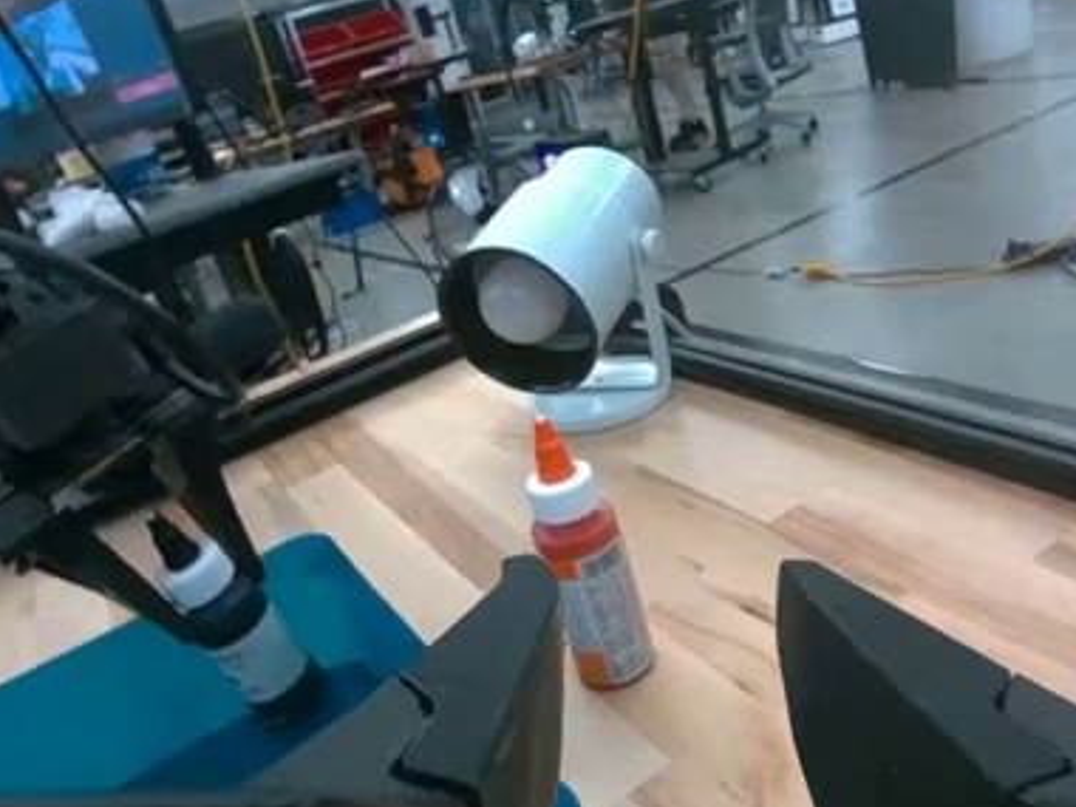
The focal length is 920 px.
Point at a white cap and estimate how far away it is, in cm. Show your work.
Location: (564, 499)
Edges: (530, 506), (597, 483)
Size in pixels = sqrt((597 - 530)^2 + (506 - 483)^2) = 71 px
True size: about 2.8 cm
Distance = focal length * true size / size in pixels = 920 * 2.8 / 71 = 36.3 cm
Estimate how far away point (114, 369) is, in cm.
32.0
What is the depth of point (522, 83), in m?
4.185
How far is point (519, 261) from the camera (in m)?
0.567
